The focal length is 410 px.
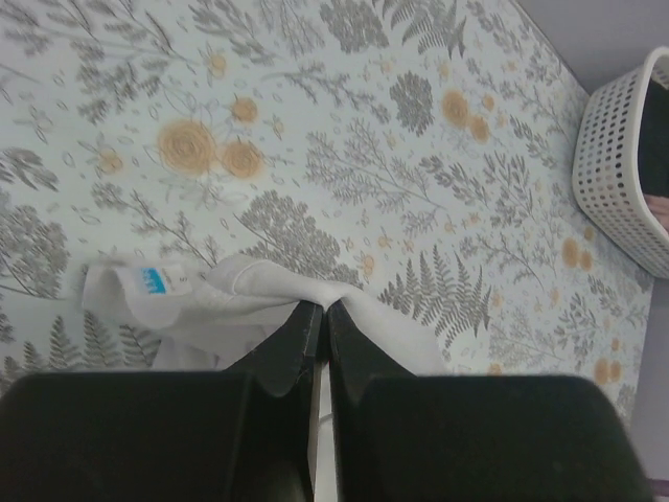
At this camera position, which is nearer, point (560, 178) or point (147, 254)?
point (147, 254)

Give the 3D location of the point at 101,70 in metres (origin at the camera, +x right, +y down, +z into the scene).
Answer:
(-0.147, -0.120, 0.265)

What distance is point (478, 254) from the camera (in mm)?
446

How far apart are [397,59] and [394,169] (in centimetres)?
11.0

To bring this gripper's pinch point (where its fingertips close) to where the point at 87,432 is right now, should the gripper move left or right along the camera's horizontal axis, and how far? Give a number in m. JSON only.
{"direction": "left", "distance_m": 0.017}

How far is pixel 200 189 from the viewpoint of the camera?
0.968ft

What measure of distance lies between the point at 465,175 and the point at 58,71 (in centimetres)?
36.9

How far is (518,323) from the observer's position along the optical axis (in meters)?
0.48

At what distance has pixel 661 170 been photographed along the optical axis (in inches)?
19.69

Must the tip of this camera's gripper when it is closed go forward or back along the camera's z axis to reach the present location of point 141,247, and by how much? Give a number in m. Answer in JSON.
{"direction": "forward", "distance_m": 0.125}

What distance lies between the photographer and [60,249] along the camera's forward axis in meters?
0.25

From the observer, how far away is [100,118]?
264 millimetres

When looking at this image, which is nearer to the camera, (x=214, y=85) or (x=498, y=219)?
(x=214, y=85)

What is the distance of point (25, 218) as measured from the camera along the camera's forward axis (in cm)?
24.2

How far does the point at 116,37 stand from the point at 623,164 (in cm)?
52.3

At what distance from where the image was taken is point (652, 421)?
61.9 cm

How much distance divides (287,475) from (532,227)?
1.684 feet

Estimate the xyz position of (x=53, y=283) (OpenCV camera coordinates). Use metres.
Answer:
(-0.166, 0.018, 0.248)

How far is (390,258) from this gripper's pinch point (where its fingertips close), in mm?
242

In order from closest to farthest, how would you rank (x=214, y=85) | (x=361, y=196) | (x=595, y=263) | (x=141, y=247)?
(x=141, y=247), (x=214, y=85), (x=361, y=196), (x=595, y=263)

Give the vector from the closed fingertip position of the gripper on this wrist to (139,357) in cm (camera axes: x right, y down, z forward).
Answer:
(-12.3, 5.0, 12.2)

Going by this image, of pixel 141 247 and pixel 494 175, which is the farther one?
pixel 494 175

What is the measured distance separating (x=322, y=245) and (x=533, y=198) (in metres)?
0.31

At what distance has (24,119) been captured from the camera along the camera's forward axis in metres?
0.24

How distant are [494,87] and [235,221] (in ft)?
1.16

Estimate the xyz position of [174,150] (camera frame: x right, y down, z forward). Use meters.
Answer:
(-0.107, -0.074, 0.287)

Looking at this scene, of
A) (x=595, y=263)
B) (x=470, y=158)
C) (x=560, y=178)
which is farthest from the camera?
(x=595, y=263)
